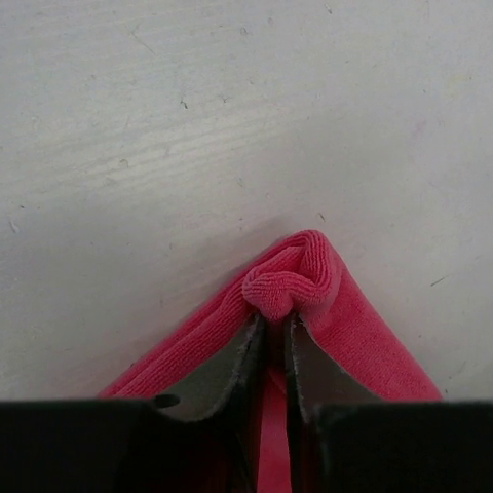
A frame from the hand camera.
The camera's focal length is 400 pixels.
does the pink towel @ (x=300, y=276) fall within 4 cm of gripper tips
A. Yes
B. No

A.

